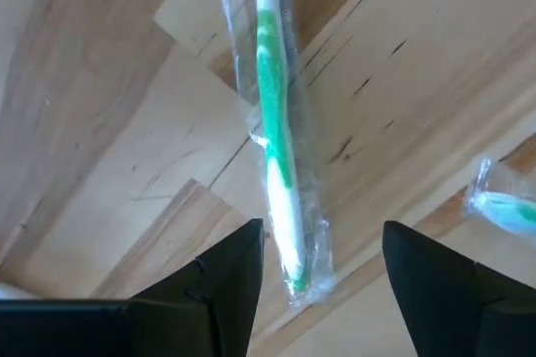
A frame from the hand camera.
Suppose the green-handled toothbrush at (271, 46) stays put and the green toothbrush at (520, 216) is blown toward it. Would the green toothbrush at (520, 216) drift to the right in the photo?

no

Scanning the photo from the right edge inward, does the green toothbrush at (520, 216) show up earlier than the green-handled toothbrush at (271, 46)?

yes

